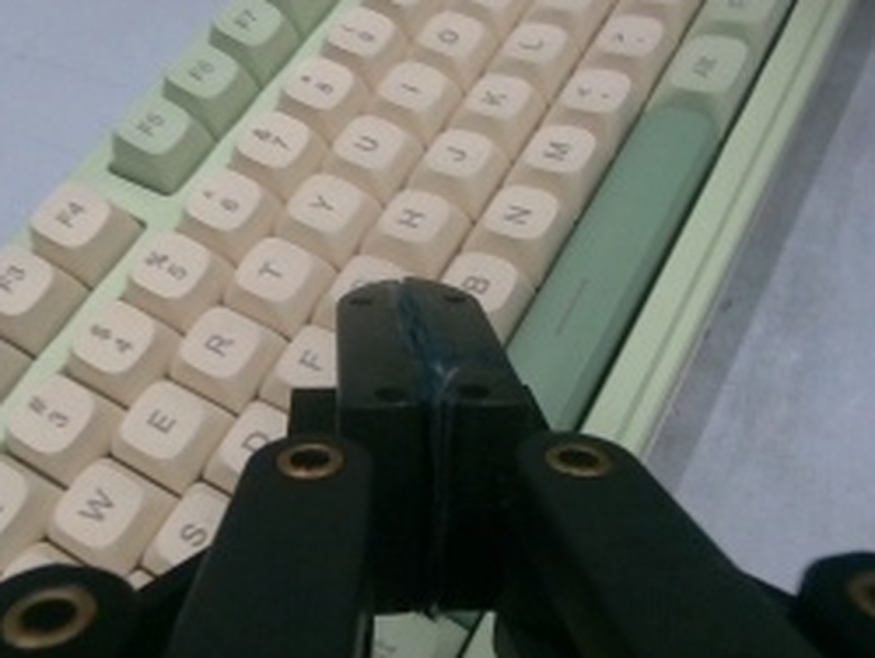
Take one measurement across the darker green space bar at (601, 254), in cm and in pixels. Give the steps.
Physical size ≈ 1.7 cm
Endpoints: (571, 238), (651, 281)
Size in the image = √((651 − 571)² + (281 − 238)²) = 91 px
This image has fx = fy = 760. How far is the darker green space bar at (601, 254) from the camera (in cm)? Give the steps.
Distance = focal length × physical size ÷ size in the image = 760 × 1.7 ÷ 91 = 14.2 cm
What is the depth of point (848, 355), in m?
0.156
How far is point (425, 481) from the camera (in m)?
0.086
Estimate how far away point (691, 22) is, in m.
0.178
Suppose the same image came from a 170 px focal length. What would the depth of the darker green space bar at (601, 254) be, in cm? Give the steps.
Distance = focal length × physical size ÷ size in the image = 170 × 1.7 ÷ 91 = 3.2 cm
